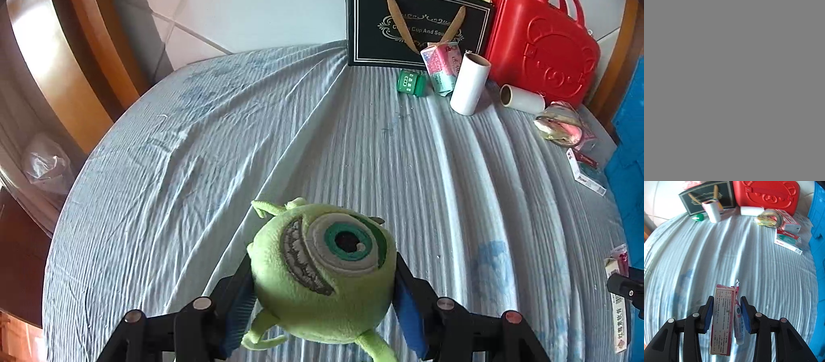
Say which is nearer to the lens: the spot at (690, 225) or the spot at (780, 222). The closer one is the spot at (780, 222).
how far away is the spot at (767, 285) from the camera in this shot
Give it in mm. Close to 203 mm.
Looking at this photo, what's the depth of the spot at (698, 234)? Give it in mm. Approximately 304 mm.
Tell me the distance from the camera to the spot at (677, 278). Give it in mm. Approximately 233 mm.
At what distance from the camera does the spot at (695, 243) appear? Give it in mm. It's about 283 mm away.
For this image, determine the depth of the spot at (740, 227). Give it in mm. 293 mm.
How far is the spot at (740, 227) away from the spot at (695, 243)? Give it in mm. I'd say 180 mm.
